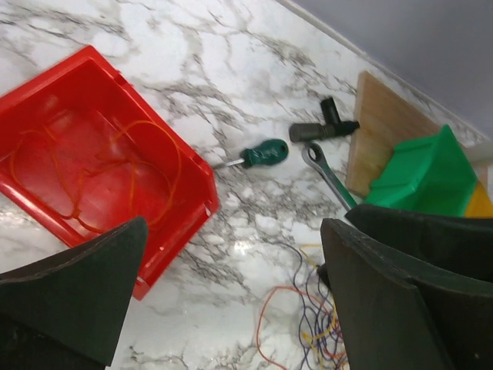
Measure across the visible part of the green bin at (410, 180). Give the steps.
Physical size ≈ 13.9 cm
Opposite edges: (389, 162), (475, 175)
Size in the image = √((475 - 389)² + (175 - 162)²) = 87 px
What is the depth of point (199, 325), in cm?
32.2
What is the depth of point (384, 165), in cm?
50.6
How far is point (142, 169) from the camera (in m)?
0.31
